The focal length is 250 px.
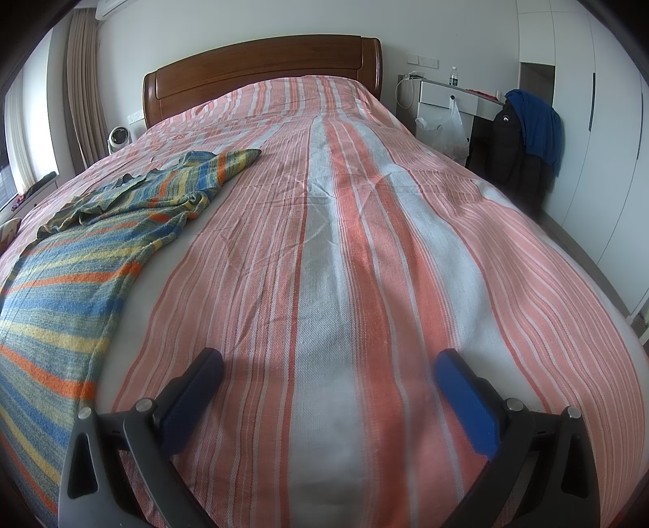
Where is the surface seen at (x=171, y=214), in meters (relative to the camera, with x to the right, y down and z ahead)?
(-0.146, -0.059, 0.203)

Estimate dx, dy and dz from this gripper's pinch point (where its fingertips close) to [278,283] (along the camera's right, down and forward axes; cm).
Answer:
(-2.9, -3.3, 1.7)

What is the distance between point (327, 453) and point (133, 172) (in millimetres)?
622

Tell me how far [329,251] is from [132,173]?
21.55 inches

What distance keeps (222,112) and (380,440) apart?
152.8 cm

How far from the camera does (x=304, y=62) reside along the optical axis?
1.196 meters

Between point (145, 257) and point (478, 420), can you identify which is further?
point (145, 257)

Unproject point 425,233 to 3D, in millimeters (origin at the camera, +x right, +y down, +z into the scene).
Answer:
(74, -32, 175)

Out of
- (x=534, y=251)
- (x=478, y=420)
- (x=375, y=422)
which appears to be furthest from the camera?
(x=534, y=251)

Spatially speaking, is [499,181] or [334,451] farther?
[499,181]

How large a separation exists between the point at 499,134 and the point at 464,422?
1697 mm

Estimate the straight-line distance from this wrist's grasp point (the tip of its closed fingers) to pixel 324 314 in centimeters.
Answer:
1.7

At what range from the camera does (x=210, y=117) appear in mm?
1081

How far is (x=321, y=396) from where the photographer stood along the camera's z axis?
0.098 metres

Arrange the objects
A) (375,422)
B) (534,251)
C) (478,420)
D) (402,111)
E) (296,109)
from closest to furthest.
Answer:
(478,420) → (375,422) → (534,251) → (296,109) → (402,111)

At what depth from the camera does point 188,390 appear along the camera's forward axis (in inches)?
2.89

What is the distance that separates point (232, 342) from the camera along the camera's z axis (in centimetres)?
11.6

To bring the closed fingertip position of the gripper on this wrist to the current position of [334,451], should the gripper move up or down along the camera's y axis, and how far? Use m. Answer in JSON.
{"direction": "down", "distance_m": 0.031}

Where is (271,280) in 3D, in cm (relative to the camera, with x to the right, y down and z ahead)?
(-3.2, 0.2, 14.8)

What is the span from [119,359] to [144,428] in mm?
69

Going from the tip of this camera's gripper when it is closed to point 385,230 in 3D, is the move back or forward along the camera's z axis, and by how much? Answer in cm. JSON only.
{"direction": "forward", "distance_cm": 5.1}

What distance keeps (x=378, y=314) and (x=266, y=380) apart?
0.065 meters

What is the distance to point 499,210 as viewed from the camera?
0.662ft

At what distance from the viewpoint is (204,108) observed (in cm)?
117.8

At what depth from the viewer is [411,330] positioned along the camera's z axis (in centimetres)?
12.0

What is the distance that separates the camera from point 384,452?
0.080m

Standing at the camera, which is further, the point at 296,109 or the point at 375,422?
the point at 296,109
